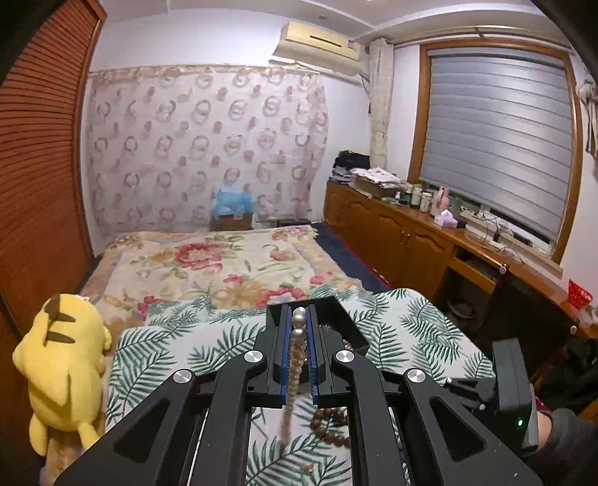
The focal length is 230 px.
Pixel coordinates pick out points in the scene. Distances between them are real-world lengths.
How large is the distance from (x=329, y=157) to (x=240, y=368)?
7.920ft

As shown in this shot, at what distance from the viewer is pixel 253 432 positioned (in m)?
0.22

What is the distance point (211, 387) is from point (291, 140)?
221.9 centimetres

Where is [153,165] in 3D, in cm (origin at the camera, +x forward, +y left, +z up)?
(157.5, 124.1, 76.1)

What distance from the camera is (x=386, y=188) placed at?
172.7cm

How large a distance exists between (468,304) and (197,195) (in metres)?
2.45

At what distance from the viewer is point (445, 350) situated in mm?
367

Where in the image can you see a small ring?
[307,466]

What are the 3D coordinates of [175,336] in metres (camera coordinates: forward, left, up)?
(0.338, 0.213, -0.141)

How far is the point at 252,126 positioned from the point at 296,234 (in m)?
1.13

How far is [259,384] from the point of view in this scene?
7.0 centimetres

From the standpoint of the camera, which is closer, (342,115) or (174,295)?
(174,295)

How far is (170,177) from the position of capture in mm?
1695

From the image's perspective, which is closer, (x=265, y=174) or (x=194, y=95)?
(x=194, y=95)

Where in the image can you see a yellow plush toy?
[63,369]

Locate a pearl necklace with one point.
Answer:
(295,359)

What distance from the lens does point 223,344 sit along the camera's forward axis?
1.143 ft

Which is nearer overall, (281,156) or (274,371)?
(274,371)

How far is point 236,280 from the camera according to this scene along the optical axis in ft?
3.19

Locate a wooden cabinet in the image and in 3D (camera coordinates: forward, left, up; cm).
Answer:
(411, 239), at (146.7, -78.4, 10.4)

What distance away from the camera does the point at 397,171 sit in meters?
1.97
